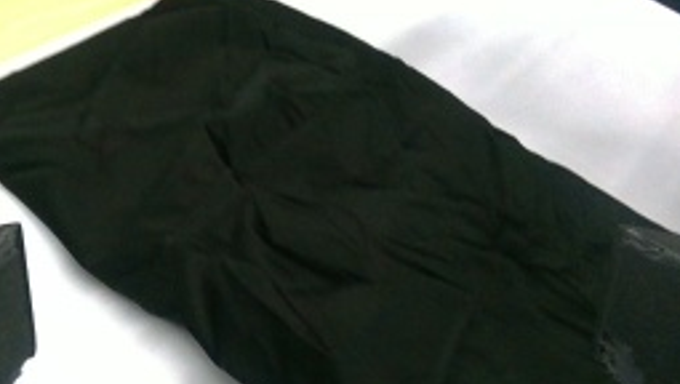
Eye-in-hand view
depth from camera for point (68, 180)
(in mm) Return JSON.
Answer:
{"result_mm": 211}
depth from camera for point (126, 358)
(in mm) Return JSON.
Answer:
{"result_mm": 185}
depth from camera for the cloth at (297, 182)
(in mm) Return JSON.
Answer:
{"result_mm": 232}
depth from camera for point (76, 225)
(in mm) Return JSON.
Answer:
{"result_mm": 202}
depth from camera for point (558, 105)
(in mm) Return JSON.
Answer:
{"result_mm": 332}
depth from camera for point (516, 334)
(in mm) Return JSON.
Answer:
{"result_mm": 226}
